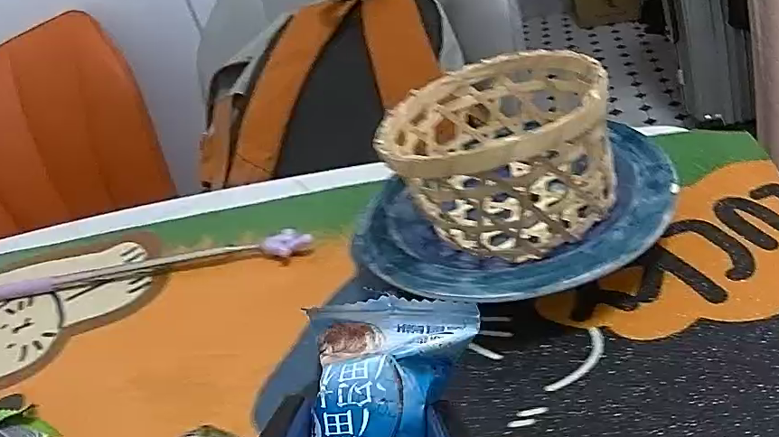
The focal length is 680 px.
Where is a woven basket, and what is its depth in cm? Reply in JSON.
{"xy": [499, 150], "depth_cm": 26.5}
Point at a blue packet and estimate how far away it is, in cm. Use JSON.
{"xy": [389, 354], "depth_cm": 14.0}
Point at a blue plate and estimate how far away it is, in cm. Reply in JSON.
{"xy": [393, 244], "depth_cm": 33.6}
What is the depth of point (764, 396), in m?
0.223
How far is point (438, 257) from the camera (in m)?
0.329
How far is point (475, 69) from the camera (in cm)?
36.4
